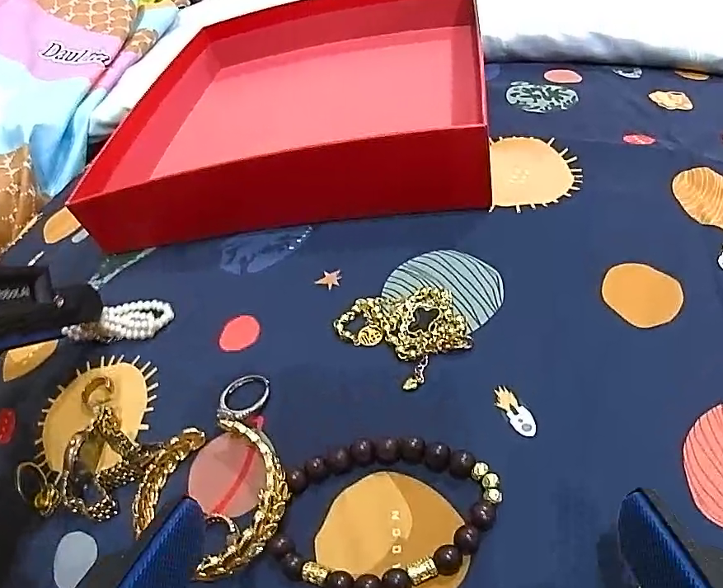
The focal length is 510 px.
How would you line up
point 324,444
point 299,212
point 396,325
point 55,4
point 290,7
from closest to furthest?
point 324,444 < point 396,325 < point 299,212 < point 290,7 < point 55,4

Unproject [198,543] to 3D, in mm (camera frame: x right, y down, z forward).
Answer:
(-41, 58, 108)

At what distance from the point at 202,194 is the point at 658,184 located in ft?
0.76

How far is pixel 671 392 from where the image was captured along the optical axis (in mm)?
144

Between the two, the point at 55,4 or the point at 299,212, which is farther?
the point at 55,4

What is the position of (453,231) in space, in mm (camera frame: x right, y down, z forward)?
(41, -29, 229)

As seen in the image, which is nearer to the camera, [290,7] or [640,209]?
[640,209]

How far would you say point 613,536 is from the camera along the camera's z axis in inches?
4.62

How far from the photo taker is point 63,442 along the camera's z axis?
0.635 feet

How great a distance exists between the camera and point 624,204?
0.723ft

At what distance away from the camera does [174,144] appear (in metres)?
0.37

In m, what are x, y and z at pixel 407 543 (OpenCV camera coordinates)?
(0.012, 0.071, 0.133)

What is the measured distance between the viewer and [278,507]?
14.2 cm

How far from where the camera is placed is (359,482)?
0.15 metres

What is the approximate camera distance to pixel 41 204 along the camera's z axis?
439 millimetres

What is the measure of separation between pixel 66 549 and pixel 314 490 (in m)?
0.10

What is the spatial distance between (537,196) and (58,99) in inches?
20.47

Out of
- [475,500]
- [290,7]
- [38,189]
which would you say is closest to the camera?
[475,500]

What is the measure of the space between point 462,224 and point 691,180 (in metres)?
0.13

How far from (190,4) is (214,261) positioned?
1.03m

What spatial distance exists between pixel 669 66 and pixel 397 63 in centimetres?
23.1

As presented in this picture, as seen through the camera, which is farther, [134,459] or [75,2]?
[75,2]

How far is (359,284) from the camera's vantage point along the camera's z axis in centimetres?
21.7
